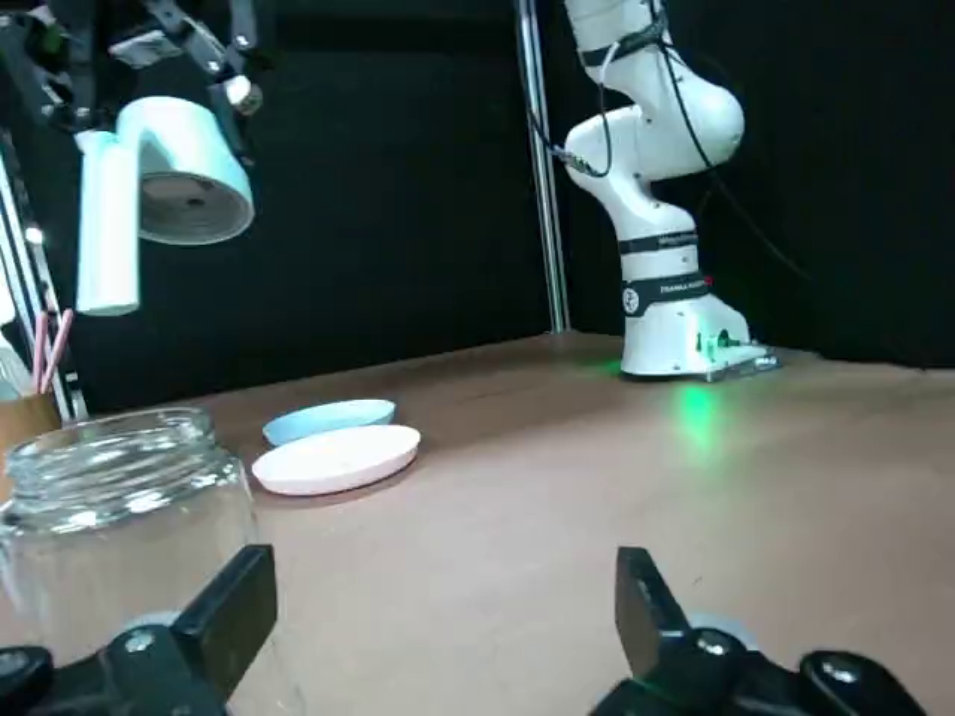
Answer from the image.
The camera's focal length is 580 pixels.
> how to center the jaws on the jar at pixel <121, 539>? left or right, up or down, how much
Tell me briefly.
92 mm to the left and 2 mm up should do it.
